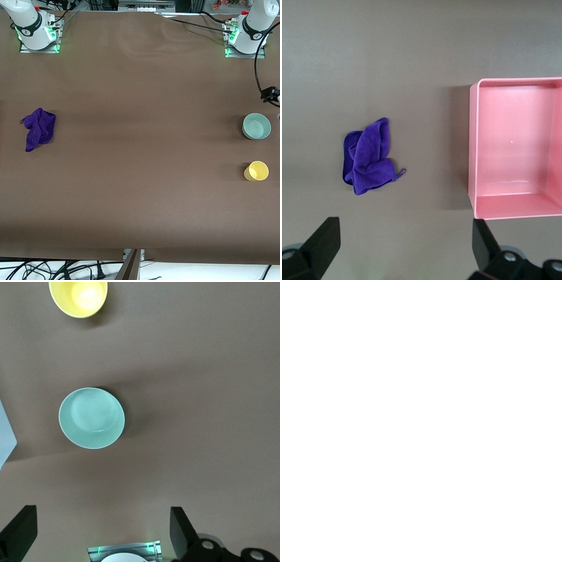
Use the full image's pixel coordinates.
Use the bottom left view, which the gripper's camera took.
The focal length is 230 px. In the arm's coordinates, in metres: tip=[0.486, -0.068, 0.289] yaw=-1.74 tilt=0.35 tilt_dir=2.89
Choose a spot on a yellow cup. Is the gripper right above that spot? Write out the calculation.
Yellow cup: at (77, 297)
Going straight down, the gripper lands at: (117, 392)
Gap right in the picture ≈ -0.062 m
Gap up in the picture ≈ 0.161 m
Picture right, in the arm's axes = (cos(yaw), sin(yaw)) = (cos(-1.74), sin(-1.74)) = (-0.168, -0.986)
Picture up, in the arm's axes = (-sin(yaw), cos(yaw)) = (0.986, -0.168)
Move = gap right * picture right + gap up * picture up = -0.062 * (-0.168, -0.986) + 0.161 * (0.986, -0.168) = (0.169, 0.034) m
Target = tip + move = (0.486, -0.068) + (0.169, 0.034) = (0.655, -0.034) m
Length of the move = sqrt(0.169^2 + 0.034^2) = 0.172 m
Lined up (within 0.02 m)? 0.172 >= 0.02, so no
